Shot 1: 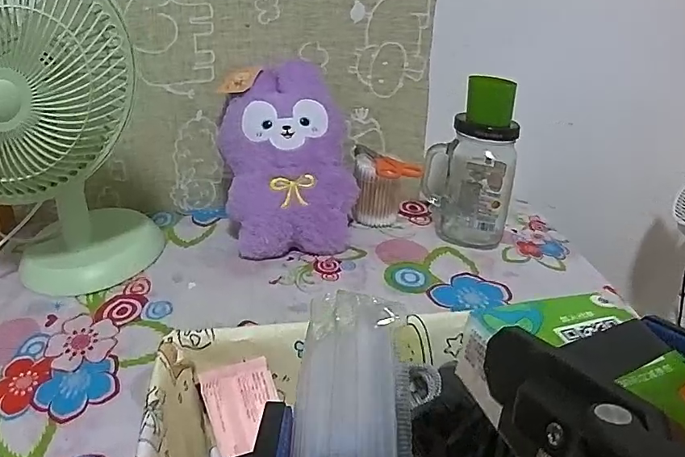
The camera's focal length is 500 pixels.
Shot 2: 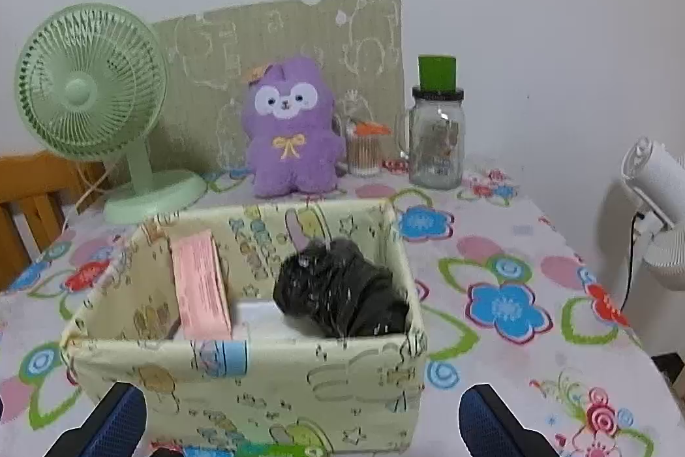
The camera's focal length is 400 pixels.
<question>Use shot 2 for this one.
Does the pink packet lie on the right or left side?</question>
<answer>left</answer>
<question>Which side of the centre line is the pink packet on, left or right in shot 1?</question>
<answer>left</answer>
